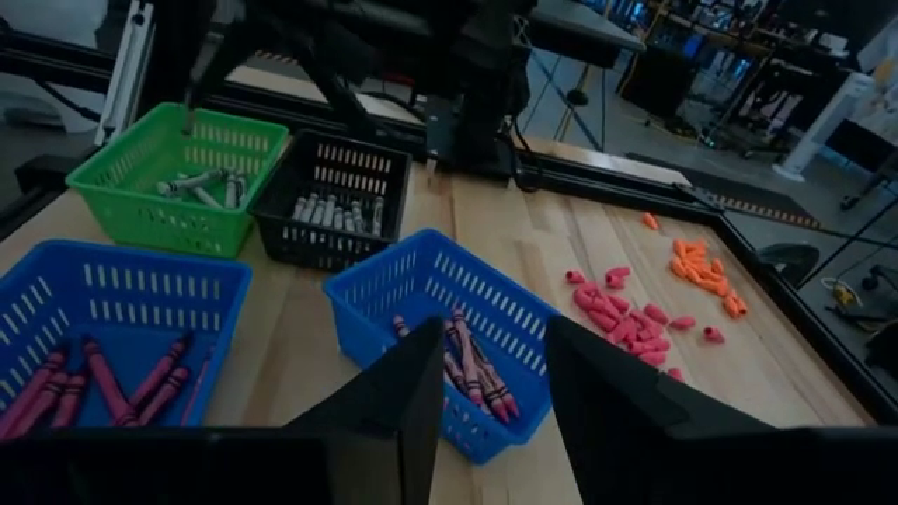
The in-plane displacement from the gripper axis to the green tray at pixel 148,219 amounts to 22.8cm to the left and 3.3cm down.
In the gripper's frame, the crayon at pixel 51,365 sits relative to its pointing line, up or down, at 8.8cm down.
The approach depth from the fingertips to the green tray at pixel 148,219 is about 21.3cm.
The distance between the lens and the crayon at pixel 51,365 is 24.7cm.
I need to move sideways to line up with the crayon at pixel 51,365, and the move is 23.1cm to the left.
